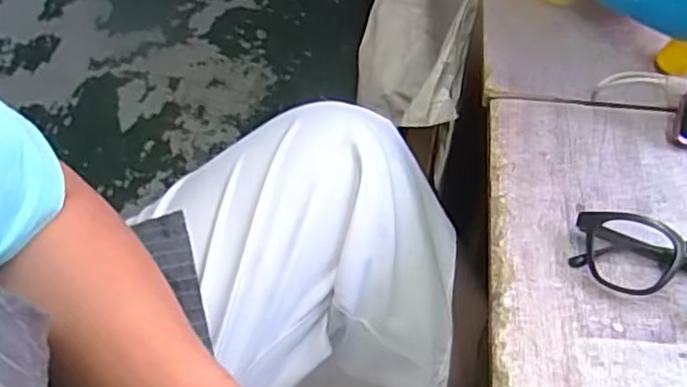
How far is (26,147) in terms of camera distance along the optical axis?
0.337 metres

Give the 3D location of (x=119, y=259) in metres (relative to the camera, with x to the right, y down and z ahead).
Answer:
(-0.114, 0.035, 0.352)

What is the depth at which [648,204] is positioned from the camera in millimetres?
419

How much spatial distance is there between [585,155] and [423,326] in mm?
183

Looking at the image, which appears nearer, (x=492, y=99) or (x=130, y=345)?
(x=130, y=345)

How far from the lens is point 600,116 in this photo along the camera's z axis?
18.47 inches

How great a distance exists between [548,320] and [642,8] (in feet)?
0.877

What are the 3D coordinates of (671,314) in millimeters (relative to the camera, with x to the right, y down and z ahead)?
(197, 73, 369)

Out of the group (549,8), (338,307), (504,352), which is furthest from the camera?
(549,8)

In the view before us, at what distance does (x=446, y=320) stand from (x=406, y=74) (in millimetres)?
529

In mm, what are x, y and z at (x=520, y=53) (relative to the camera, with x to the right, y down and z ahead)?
(141, -111, 505)

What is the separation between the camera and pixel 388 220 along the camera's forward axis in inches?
19.01

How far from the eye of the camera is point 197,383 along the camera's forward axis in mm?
309

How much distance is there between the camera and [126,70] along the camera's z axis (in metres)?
1.564

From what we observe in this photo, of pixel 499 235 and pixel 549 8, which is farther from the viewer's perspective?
pixel 549 8

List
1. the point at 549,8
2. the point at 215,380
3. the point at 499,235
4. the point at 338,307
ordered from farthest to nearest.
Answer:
1. the point at 549,8
2. the point at 338,307
3. the point at 499,235
4. the point at 215,380

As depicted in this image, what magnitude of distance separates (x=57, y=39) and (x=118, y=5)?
167 mm

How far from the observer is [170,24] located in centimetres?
166.7

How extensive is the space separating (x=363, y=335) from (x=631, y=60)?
0.997 feet

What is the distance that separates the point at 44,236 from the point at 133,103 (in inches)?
48.22

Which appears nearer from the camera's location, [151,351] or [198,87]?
[151,351]

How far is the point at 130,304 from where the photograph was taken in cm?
33.6

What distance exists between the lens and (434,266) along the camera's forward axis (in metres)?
0.522
